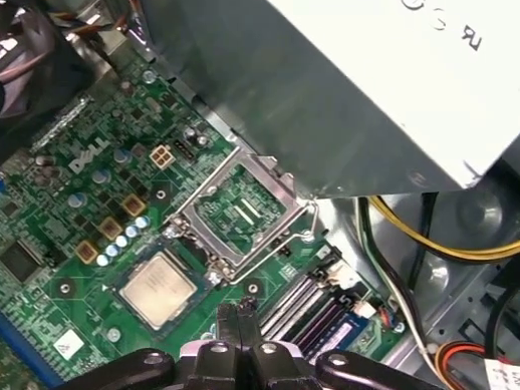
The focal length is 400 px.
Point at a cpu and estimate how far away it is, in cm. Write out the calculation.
Location: (158, 288)
Edges: (138, 267), (182, 311)
Size in pixels = √((182 - 138)² + (311 - 267)²) = 62 px
Physical size ≈ 3.4 cm
Depth = focal length × physical size / size in pixels = 400 × 3.4 / 62 = 21.9 cm
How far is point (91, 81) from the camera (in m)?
0.205
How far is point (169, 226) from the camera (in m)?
0.228
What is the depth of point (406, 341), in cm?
22.7
